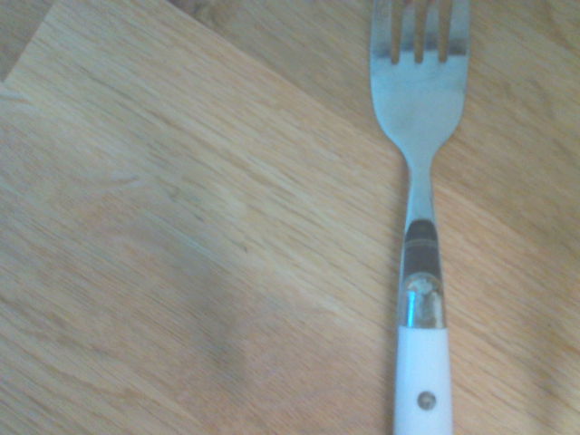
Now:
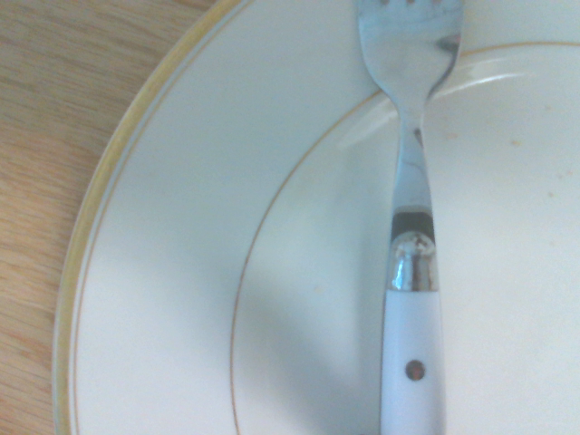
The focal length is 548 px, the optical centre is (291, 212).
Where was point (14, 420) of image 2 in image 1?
out of view
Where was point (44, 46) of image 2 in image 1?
out of view
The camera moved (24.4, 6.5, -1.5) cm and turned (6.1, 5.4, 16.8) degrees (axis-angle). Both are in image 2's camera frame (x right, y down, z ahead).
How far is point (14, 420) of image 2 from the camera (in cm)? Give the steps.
Same point in image 1: out of view, so can't triangulate
Estimated depth ≈ 16.8 cm
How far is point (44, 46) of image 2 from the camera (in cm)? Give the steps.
Same point in image 1: out of view, so can't triangulate
Estimated depth ≈ 17.3 cm
